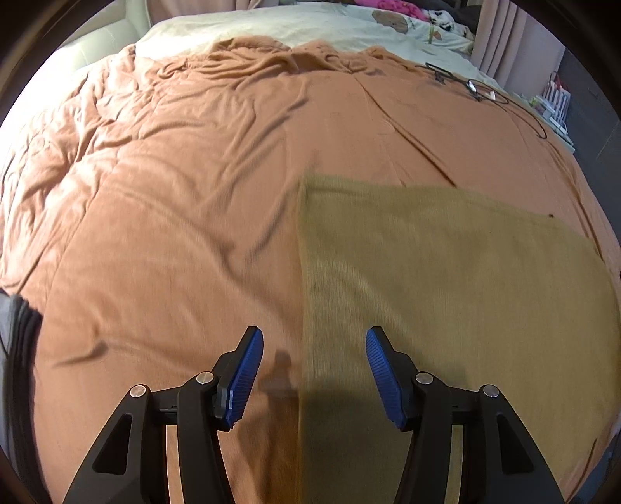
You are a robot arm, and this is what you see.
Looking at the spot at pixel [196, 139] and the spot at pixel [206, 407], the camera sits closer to the spot at pixel [206, 407].
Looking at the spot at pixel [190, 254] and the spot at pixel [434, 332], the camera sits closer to the spot at pixel [434, 332].
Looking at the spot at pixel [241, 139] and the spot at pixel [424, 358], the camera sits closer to the spot at pixel [424, 358].
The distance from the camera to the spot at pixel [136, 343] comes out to 5 inches.
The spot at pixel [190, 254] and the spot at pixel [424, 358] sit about 7 inches from each other.
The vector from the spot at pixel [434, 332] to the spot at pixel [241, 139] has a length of 11 inches.
